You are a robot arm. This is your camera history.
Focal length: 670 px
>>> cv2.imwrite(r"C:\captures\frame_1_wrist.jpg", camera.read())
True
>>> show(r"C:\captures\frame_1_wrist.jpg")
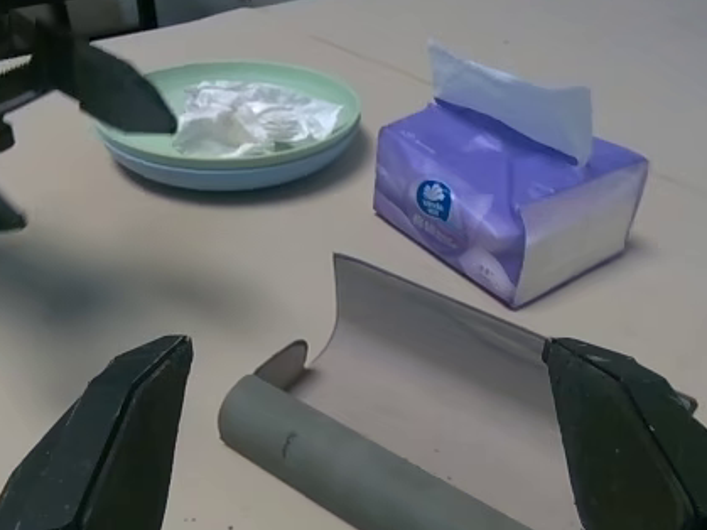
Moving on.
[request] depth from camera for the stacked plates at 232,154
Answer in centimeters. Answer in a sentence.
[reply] The picture puts the stacked plates at 232,154 at a depth of 42 cm.
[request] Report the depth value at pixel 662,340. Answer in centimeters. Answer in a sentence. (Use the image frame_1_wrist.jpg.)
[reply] Relative to the camera, pixel 662,340 sits at a depth of 34 cm.
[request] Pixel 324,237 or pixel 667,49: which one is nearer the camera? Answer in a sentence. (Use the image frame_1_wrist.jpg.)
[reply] Of pixel 324,237 and pixel 667,49, the one in front from the camera's view is pixel 324,237.
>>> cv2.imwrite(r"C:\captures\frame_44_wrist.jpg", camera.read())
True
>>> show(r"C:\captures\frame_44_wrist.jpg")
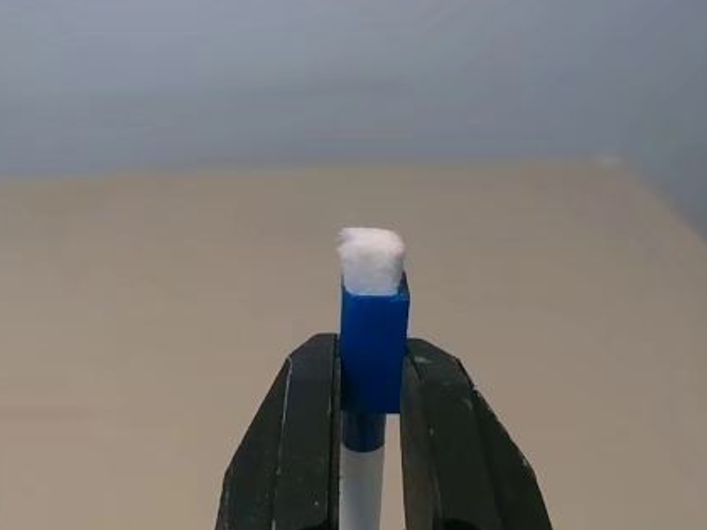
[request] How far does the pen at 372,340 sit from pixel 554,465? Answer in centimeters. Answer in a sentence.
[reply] The straight-line distance between pixel 554,465 and the pen at 372,340 is 36 cm.
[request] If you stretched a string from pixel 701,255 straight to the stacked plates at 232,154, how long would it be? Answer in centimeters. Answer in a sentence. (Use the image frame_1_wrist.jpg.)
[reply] The distance of pixel 701,255 from the stacked plates at 232,154 is about 29 cm.
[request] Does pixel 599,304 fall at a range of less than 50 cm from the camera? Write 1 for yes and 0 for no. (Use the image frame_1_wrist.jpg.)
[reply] 1
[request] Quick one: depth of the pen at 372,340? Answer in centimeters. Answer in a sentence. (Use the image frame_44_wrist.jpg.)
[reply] In camera coordinates, the pen at 372,340 has a depth of 12 cm.
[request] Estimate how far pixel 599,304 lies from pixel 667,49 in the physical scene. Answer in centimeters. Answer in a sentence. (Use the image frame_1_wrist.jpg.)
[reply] The vector from pixel 667,49 to pixel 599,304 has a length of 50 cm.
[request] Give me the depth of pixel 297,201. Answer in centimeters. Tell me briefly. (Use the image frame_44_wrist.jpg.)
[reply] The range from the camera to pixel 297,201 is 89 cm.
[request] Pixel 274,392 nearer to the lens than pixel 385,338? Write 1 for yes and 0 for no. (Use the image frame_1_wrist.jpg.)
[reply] 1
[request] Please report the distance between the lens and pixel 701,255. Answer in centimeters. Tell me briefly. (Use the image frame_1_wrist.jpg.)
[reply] Along the camera's viewing axis, pixel 701,255 is 41 cm out.
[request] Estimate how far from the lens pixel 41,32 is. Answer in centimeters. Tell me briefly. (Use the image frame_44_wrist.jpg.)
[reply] Pixel 41,32 lies at roughly 129 cm from the camera.
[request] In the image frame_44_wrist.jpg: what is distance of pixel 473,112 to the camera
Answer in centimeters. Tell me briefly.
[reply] The camera sees pixel 473,112 at a depth of 138 cm.
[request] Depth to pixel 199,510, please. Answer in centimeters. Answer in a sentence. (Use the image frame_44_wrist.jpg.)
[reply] The distance between the camera and pixel 199,510 comes out to 39 cm.
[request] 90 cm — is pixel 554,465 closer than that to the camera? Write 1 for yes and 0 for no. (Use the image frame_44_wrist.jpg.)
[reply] 1
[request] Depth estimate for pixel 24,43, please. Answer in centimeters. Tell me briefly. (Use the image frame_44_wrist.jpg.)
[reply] The camera is separated from pixel 24,43 by 130 cm.
